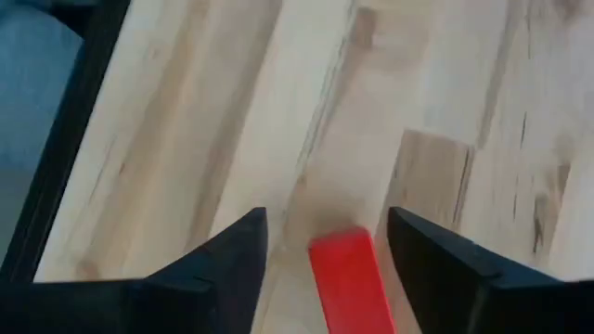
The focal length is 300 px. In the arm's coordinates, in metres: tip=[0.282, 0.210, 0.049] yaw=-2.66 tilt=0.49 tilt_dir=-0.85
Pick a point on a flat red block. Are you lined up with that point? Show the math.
Flat red block: pixel (348, 277)
Going straight down, the gripper lands at: (334, 214)
Error right in the picture ≈ 0.005 m
Error up in the picture ≈ -0.024 m
Picture right, in the arm's axes = (cos(yaw), sin(yaw)) = (cos(-2.66), sin(-2.66)) = (-0.886, -0.463)
Picture up, in the arm's axes = (-sin(yaw), cos(yaw)) = (0.463, -0.886)
Move = error right · picture right + error up · picture up = 0.005 · (-0.886, -0.463) + (-0.024) · (0.463, -0.886) = (-0.016, 0.019) m
New position = tip + move = (0.282, 0.210) + (-0.016, 0.019) = (0.266, 0.229) m
Length of the move = √((-0.016)² + 0.019²) = 0.025 m
Lined up (within 0.02 m)? 0.025 ≥ 0.02, so no
